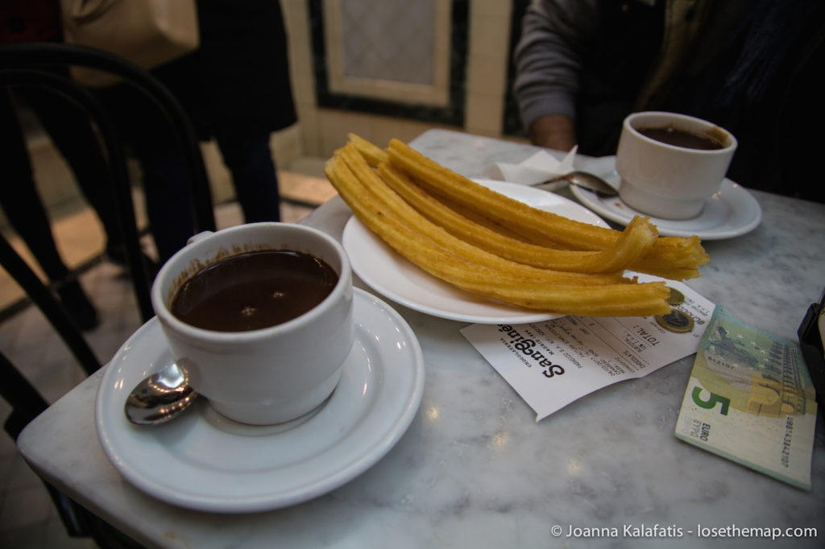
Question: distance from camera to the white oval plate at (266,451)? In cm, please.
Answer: ~25.8 cm

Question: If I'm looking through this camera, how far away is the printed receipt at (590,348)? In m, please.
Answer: ~0.330 m

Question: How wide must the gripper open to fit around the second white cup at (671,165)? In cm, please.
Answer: ~8.6 cm

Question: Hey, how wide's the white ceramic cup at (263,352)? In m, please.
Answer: ~0.087 m

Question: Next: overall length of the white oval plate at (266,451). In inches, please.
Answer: ~5.6 in

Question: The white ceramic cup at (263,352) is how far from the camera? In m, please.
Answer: ~0.235 m

